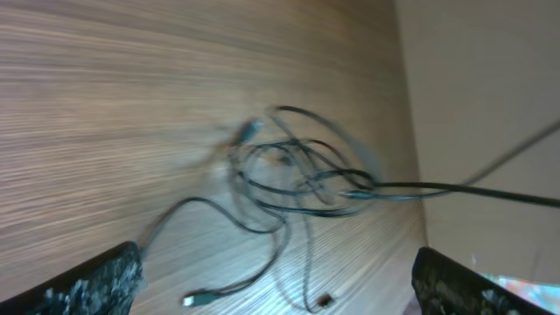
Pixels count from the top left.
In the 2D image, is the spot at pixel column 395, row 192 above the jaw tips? yes
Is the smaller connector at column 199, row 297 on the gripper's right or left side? left
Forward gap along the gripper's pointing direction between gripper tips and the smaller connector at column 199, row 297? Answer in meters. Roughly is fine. 0.12 meters
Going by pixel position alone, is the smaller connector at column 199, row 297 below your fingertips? yes
